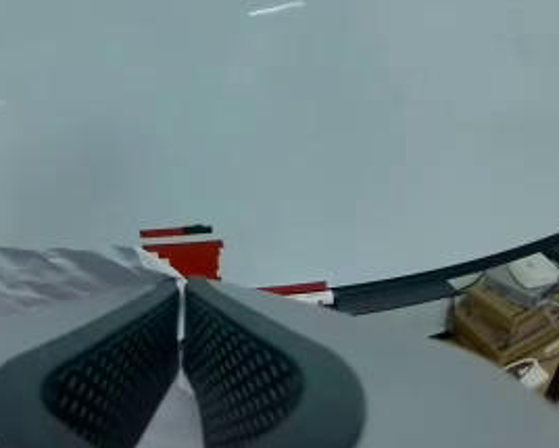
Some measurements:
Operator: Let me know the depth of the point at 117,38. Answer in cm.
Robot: 28.7 cm.
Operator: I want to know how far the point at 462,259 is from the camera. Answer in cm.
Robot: 43.8 cm.
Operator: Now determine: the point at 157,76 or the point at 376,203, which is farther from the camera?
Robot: The point at 376,203.
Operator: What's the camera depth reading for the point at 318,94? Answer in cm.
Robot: 33.6 cm.
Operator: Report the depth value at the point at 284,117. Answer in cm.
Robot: 34.4 cm.
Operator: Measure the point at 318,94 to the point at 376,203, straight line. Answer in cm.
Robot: 14.9 cm.
